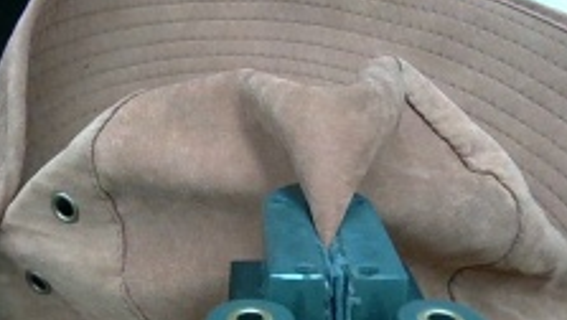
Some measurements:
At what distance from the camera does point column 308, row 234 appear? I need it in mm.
About 96mm

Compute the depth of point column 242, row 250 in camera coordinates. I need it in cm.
About 14.0cm

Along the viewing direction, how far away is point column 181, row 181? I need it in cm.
About 13.7cm

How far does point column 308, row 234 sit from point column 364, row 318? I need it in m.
About 0.019m

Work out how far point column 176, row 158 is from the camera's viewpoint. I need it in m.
About 0.138m

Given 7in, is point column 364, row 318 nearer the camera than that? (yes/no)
Yes

